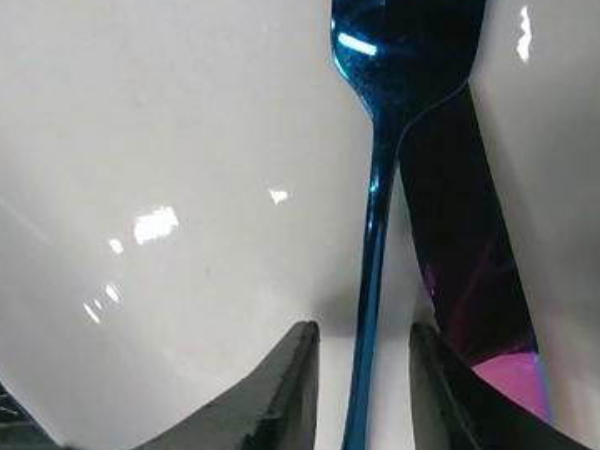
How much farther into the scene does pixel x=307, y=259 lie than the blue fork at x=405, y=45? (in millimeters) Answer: 33
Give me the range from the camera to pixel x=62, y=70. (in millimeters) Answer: 130
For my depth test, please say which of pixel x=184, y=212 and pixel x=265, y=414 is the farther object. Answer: pixel x=184, y=212
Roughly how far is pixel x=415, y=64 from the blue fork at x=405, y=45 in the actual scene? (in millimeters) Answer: 3
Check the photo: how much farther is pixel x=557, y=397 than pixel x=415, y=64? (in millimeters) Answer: 49
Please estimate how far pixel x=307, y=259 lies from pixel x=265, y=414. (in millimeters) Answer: 51
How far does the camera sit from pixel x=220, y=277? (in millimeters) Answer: 147
